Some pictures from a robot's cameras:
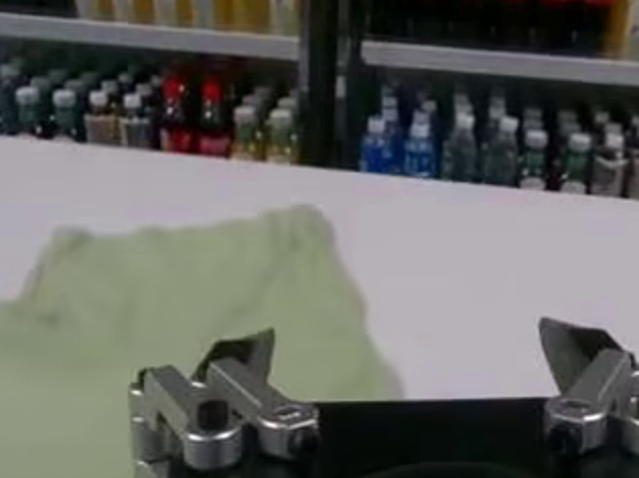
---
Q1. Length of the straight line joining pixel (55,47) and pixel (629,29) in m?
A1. 1.20m.

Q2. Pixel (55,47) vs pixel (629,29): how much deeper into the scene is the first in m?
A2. 0.46m.

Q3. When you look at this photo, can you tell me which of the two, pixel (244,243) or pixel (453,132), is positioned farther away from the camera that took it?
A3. Pixel (453,132).

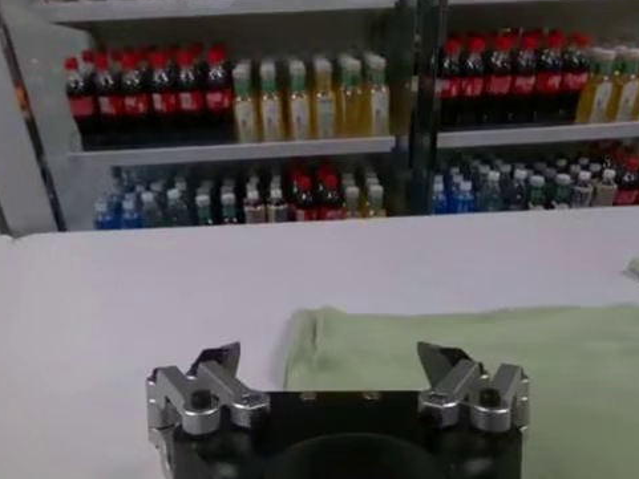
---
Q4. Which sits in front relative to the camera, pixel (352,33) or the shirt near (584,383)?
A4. The shirt near (584,383).

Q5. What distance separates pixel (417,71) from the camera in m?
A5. 1.07m.

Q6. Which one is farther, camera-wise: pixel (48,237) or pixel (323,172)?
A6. Pixel (323,172).

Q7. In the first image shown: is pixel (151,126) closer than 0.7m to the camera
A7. No.

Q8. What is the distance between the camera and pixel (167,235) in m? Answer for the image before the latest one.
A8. 0.44m.

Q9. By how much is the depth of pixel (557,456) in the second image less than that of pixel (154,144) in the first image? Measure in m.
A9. 1.10m.

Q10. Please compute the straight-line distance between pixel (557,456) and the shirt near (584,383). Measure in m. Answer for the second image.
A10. 0.07m.

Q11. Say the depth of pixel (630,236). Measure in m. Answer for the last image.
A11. 0.48m.

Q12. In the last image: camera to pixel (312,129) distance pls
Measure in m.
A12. 1.21m.

